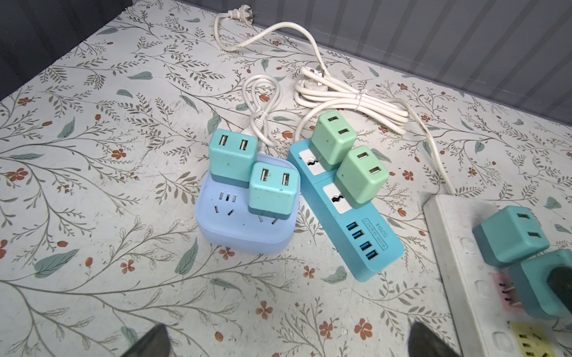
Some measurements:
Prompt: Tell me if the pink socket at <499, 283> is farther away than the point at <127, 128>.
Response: Nope

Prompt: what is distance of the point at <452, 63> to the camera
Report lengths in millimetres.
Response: About 495 millimetres

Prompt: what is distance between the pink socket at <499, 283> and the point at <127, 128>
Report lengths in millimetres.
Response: About 437 millimetres

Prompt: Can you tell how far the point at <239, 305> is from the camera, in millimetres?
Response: About 220 millimetres

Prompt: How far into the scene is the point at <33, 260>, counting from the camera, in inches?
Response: About 8.5 inches

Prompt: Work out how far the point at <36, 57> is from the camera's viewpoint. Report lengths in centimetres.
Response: About 37.1 centimetres

